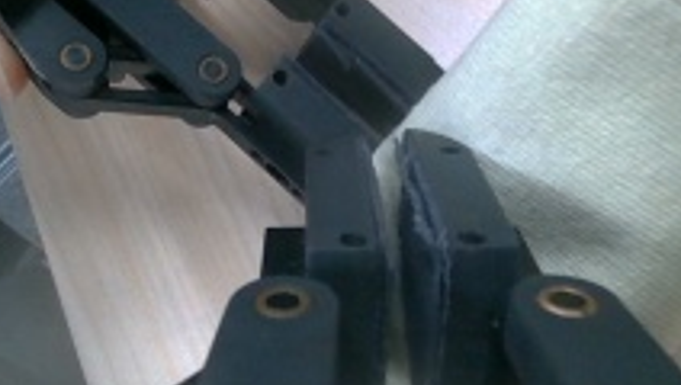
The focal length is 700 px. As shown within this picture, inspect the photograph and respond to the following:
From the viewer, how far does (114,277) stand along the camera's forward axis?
0.581 feet

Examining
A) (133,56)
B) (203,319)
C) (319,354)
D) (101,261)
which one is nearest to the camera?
(319,354)

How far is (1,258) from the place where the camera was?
1.514 ft

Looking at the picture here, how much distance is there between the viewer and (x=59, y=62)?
0.113m

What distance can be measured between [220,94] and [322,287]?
60 millimetres

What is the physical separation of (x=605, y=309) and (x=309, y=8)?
3.56 inches

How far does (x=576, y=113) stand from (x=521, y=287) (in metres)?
0.024

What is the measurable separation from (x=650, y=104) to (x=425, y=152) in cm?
2.7

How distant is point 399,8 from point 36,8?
0.292 feet

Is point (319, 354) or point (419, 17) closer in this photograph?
point (319, 354)

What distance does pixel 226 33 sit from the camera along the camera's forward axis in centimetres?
19.8

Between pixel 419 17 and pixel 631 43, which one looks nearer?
pixel 631 43

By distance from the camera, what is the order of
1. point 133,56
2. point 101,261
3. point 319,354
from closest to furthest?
point 319,354 → point 133,56 → point 101,261

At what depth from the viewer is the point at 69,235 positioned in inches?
7.54

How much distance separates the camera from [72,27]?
11.4cm

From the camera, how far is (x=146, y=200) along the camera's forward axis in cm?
18.4

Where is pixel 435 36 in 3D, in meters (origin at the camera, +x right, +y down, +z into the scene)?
(0.022, -0.037, 0.163)

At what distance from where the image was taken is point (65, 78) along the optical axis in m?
0.113

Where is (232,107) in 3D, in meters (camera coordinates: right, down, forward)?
(-0.021, -0.016, 0.132)

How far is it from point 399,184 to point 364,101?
4.1cm

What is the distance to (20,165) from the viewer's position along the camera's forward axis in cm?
21.6

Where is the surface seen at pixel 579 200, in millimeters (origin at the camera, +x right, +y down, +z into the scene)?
(28, 1, 84)

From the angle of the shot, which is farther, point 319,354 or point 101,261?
point 101,261
